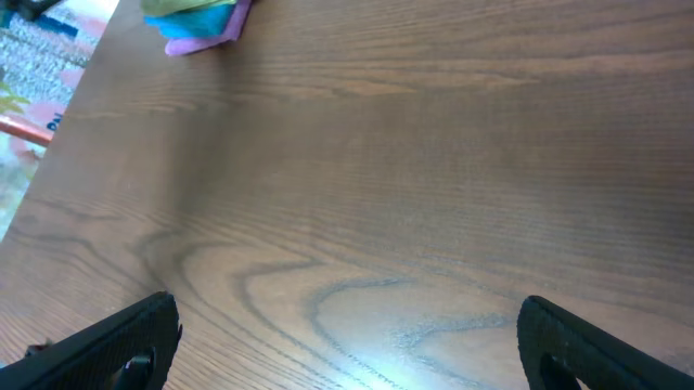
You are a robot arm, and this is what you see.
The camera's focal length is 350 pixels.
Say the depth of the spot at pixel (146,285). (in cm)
44.6 centimeters
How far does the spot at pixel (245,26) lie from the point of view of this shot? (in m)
0.534 meters
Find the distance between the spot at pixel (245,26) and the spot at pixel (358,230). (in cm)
39.4 centimeters
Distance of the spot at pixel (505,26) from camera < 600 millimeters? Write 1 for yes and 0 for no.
1
